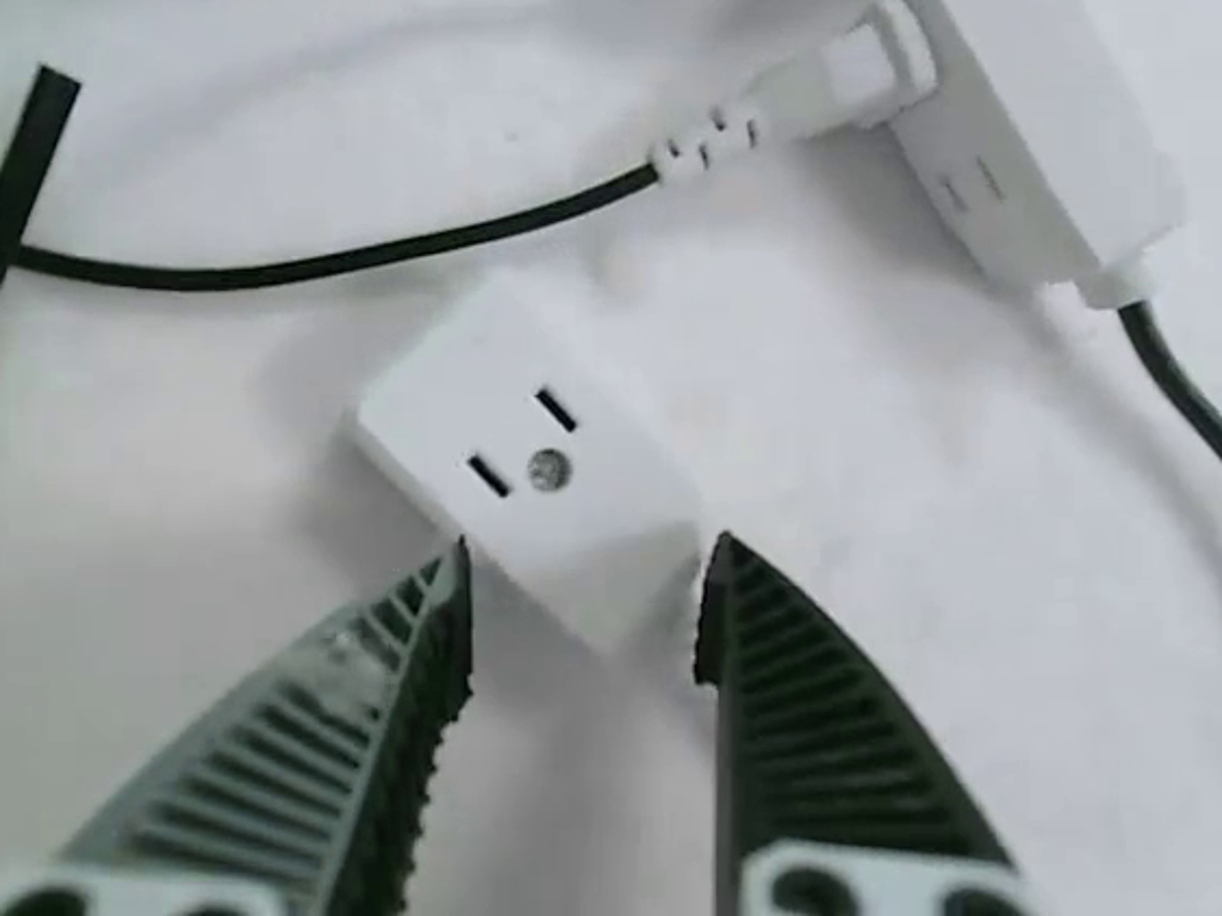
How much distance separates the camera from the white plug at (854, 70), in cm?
About 14.7 centimeters.
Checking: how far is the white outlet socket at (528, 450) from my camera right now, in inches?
About 5.3 inches.
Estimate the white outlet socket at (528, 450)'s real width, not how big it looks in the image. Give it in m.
About 0.028 meters.
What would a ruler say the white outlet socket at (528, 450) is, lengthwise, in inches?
About 2.0 inches.
